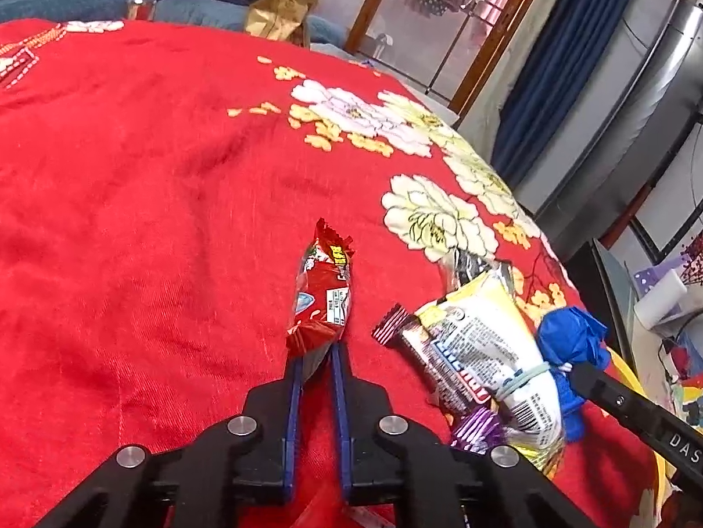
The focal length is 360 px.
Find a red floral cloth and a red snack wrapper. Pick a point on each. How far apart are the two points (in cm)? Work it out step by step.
Red floral cloth: at (95, 286), depth ≈ 12.5 cm
Red snack wrapper: at (320, 307), depth ≈ 13.4 cm
Difference across the image ≈ 9.0 cm
Depth difference = 13.4 - 12.5 = 0.9 cm
Straight-line distance = √(difference across the image² + depth difference²) = √(9.0² + 0.9²) = 9.0 cm
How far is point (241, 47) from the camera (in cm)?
41.0
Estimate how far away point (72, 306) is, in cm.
11.5
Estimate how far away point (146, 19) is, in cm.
50.7
